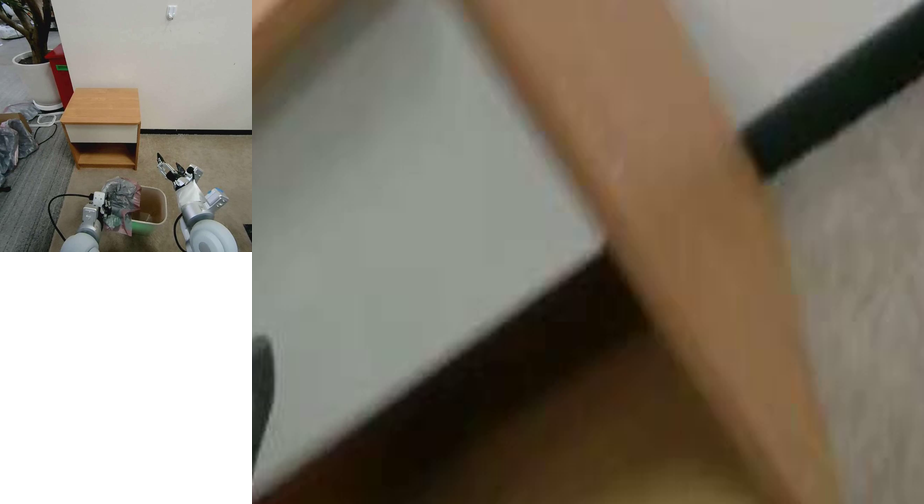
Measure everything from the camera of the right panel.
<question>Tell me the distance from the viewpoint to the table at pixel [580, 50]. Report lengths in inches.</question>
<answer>16.8</answer>
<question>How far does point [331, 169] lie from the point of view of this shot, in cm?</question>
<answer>38.1</answer>
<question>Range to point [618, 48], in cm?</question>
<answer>49.8</answer>
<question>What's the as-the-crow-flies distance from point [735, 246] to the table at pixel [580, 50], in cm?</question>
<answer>20.7</answer>
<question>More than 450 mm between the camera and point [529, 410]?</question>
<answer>Yep.</answer>
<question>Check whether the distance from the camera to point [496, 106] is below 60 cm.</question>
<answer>Yep.</answer>
